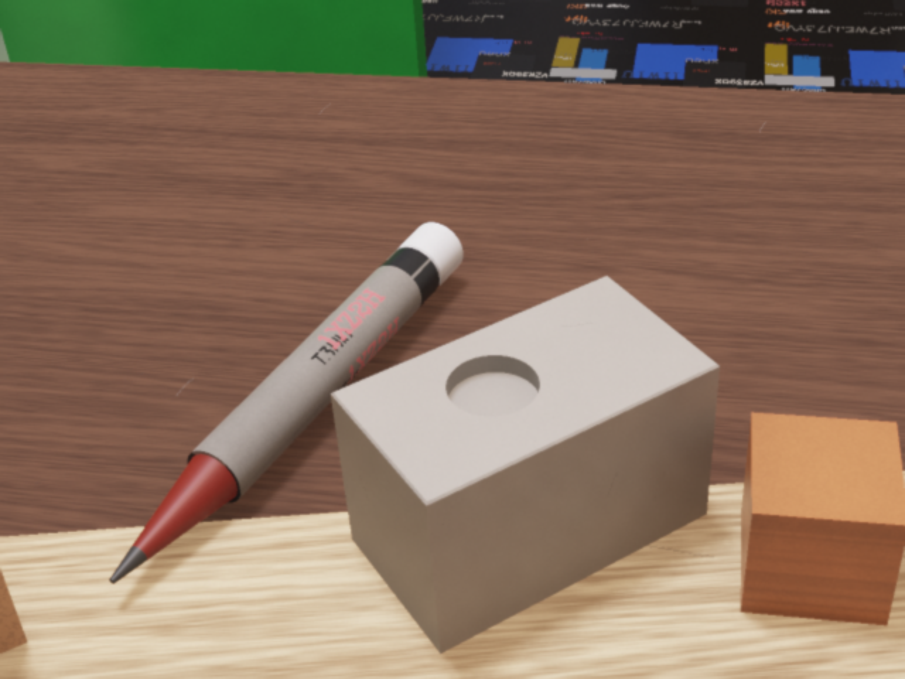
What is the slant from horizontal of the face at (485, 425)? About 0°
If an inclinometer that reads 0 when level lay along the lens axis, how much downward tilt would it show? About 39°
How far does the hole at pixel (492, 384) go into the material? About 5 mm
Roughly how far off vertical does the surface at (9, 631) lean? About 0°
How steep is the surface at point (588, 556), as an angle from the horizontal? About 90°
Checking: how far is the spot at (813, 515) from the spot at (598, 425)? About 48 mm
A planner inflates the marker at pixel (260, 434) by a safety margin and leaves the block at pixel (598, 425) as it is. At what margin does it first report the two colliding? About 28 mm
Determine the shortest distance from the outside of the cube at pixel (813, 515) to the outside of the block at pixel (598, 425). About 8 mm
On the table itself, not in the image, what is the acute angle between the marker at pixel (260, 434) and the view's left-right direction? About 60°
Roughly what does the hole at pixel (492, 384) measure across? About 21 mm
